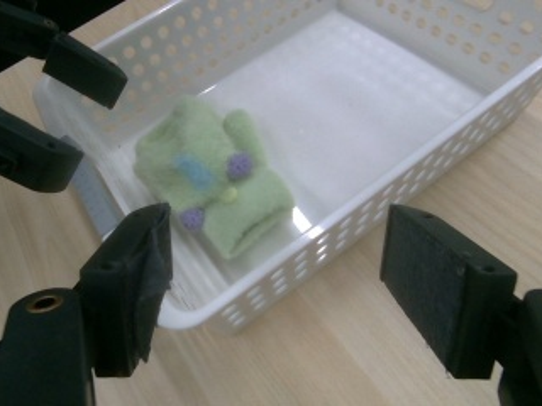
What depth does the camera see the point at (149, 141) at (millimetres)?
252 mm
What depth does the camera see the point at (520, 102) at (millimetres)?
241 mm
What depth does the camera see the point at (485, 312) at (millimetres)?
72 mm
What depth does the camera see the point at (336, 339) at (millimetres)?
216 mm
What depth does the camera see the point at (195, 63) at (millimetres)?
306 mm
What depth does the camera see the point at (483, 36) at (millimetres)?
267 mm
